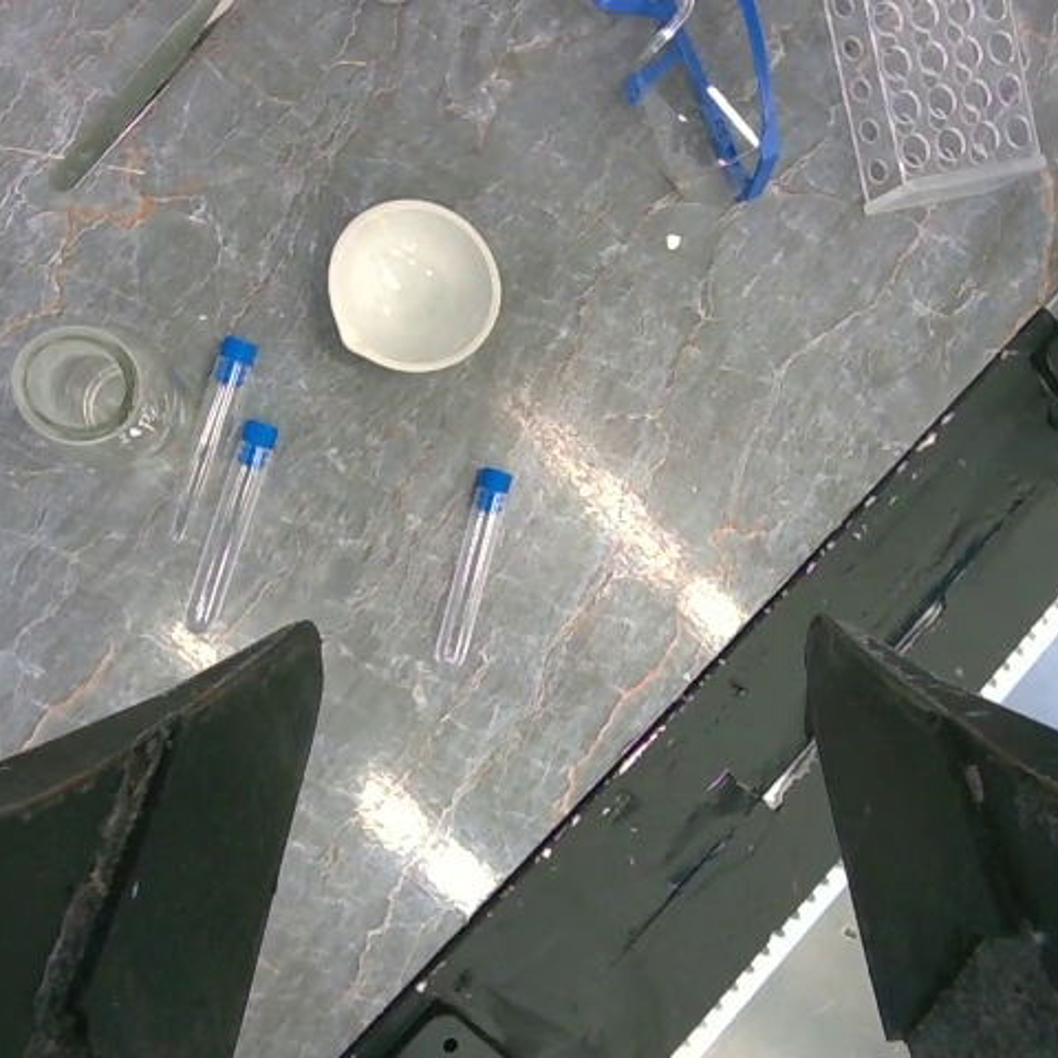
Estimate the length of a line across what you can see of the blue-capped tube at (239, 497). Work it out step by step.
Actual size: about 8.6 cm
Endpoints: (197, 632), (263, 421)
Apparent size = sqrt((263 - 197)^2 + (632 - 421)^2) = 221 px
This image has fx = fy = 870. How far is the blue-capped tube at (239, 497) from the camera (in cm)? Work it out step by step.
Depth = focal length * actual size / apparent size = 870 * 8.6 / 221 = 33.9 cm
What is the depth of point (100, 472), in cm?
32.5
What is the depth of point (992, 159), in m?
0.42
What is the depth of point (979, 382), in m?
0.43
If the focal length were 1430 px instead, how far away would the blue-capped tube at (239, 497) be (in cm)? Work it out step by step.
Depth = focal length * actual size / apparent size = 1430 * 8.6 / 221 = 55.6 cm
